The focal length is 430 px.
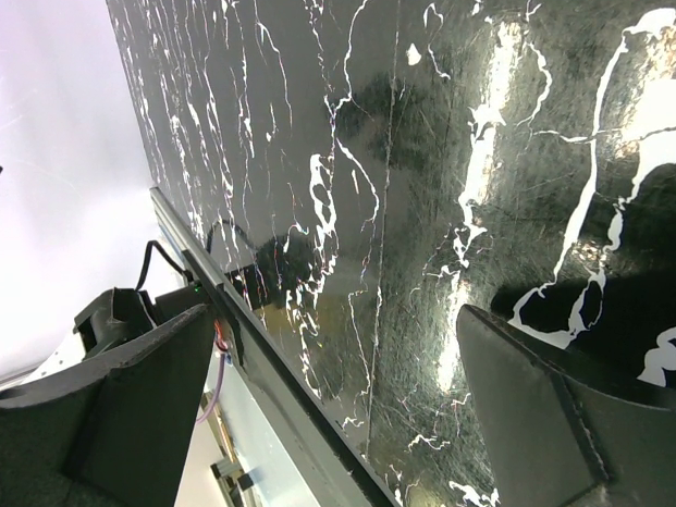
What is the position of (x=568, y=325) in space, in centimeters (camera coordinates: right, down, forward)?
(6.8, 2.1, 12.3)

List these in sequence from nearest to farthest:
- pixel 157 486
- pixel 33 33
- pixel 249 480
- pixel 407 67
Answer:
pixel 157 486, pixel 407 67, pixel 33 33, pixel 249 480

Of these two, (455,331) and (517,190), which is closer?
(517,190)

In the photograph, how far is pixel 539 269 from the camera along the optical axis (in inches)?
4.97

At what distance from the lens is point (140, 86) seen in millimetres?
544

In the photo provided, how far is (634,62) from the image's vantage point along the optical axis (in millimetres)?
90

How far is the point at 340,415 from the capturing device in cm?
30.6

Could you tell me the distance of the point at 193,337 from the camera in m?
0.126

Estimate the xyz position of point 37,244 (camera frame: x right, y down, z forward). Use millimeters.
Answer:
(-493, -15, 694)

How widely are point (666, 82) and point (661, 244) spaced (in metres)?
0.035

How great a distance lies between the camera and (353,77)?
0.174 m

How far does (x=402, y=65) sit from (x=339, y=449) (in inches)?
11.54

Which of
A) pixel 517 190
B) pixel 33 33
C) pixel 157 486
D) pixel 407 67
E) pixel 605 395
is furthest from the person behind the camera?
pixel 33 33

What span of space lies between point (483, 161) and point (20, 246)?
0.782m

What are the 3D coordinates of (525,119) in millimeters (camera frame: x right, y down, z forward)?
(51, -37, 116)

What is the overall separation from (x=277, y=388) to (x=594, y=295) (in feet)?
1.182

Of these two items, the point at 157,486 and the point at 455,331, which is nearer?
the point at 157,486

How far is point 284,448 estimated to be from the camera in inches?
18.84

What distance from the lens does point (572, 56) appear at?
0.100 meters

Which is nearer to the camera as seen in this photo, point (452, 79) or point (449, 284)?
point (452, 79)

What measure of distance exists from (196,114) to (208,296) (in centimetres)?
24.4

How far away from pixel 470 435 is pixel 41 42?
0.707 metres

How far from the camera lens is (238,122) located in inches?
11.68
